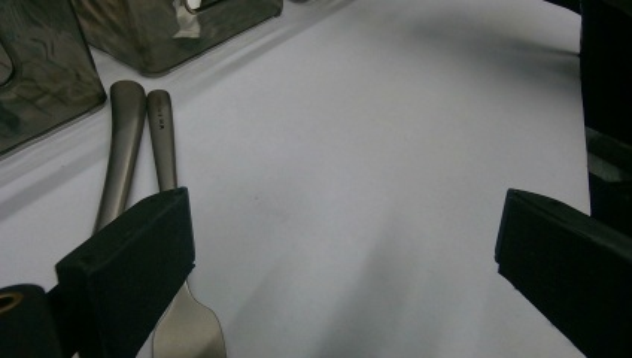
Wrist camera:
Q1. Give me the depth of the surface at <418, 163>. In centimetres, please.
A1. 19.8 cm

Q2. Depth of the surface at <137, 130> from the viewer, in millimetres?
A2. 172 mm

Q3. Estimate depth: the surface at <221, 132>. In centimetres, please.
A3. 18.6 cm

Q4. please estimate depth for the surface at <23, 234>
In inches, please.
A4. 5.1 in

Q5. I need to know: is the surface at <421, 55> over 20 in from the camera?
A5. nope

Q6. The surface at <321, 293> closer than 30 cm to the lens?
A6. yep

